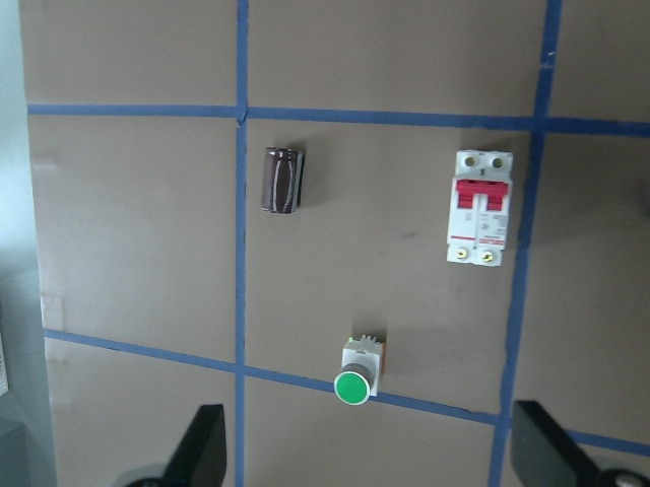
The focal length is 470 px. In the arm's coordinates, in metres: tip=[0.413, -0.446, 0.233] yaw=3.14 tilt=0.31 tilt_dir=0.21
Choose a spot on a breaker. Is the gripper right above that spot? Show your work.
Breaker: pixel (481, 187)
Going straight down, the gripper lands at: (430, 268)
Gap right in the picture ≈ 0.036 m
Gap up in the picture ≈ 0.070 m
Picture right, in the arm's axes = (cos(yaw), sin(yaw)) = (cos(3.14), sin(3.14)) = (-1.000, 0.002)
Picture up, in the arm's axes = (-sin(yaw), cos(yaw)) = (-0.002, -1.000)
Move = gap right * picture right + gap up * picture up = 0.036 * (-1.000, 0.002) + 0.070 * (-0.002, -1.000) = (-0.036, -0.070) m
Target = tip + move = (0.413, -0.446) + (-0.036, -0.070) = (0.377, -0.516) m
Length of the move = sqrt((-0.036)^2 + (-0.070)^2) = 0.079 m
Lined up (within 0.02 m)? 0.079 >= 0.02, so no
